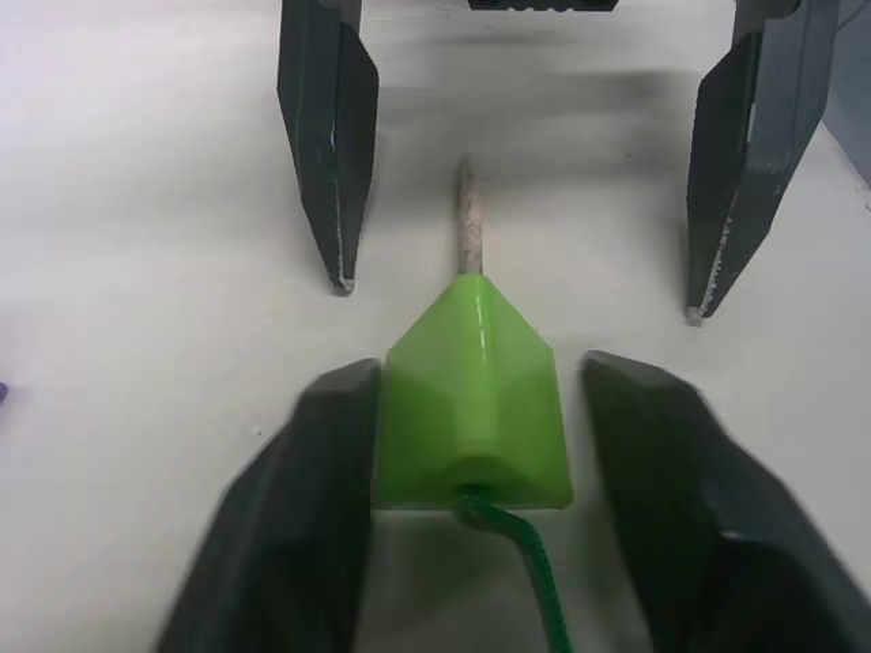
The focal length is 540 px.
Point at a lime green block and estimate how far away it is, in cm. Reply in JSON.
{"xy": [470, 408], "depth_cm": 7.5}
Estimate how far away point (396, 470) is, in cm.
8.0
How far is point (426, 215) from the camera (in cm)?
11.9
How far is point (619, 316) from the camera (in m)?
0.106
